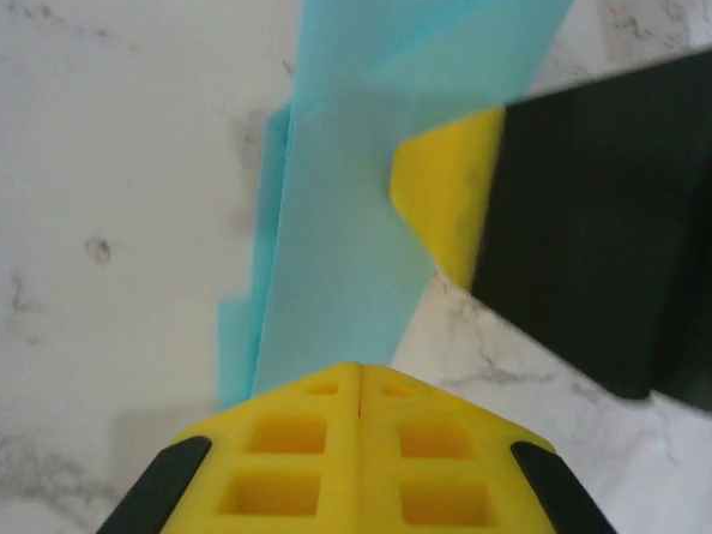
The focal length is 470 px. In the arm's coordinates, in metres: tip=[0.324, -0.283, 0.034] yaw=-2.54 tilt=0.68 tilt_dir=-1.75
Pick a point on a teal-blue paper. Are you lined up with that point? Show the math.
Teal-blue paper: pixel (417, 42)
Where the gripper would land, going straight down: (317, 362)
Gap right in the picture ≈ 0.027 m
Gap up in the picture ≈ 0.081 m
Picture right, in the arm's axes = (cos(yaw), sin(yaw)) = (cos(-2.54), sin(-2.54)) = (-0.824, -0.566)
Picture up, in the arm's axes = (-sin(yaw), cos(yaw)) = (0.566, -0.824)
Move = gap right × picture right + gap up × picture up = 0.027 × (-0.824, -0.566) + 0.081 × (0.566, -0.824) = (0.024, -0.082) m
Target = tip + move = (0.324, -0.283) + (0.024, -0.082) = (0.348, -0.365) m
Length of the move = √(0.024² + (-0.082)²) = 0.085 m
Lined up (within 0.02 m)? 0.085 ≥ 0.02, so no
